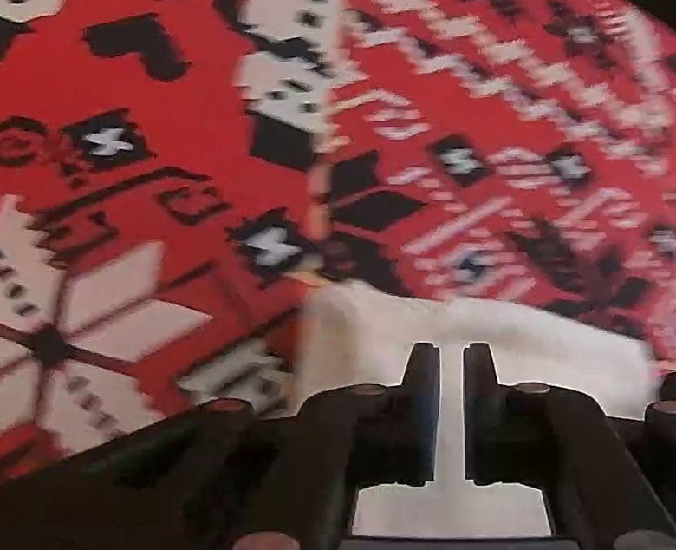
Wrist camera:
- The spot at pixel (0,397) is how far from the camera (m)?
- 0.168 m
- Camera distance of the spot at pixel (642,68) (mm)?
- 400 mm
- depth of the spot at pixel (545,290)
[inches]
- 10.8 in
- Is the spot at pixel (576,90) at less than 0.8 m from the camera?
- yes
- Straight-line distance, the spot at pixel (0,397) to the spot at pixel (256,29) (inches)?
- 7.0 in
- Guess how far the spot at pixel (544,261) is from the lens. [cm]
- 28.2 cm
